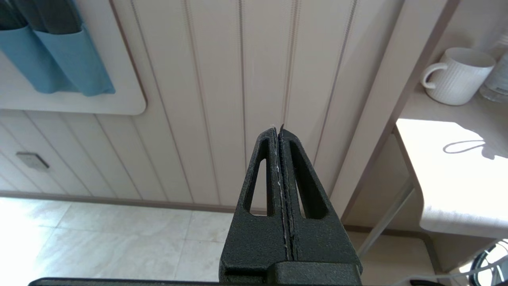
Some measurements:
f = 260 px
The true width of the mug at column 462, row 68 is 9.4 centimeters.
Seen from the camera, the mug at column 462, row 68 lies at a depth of 50.1 centimeters.
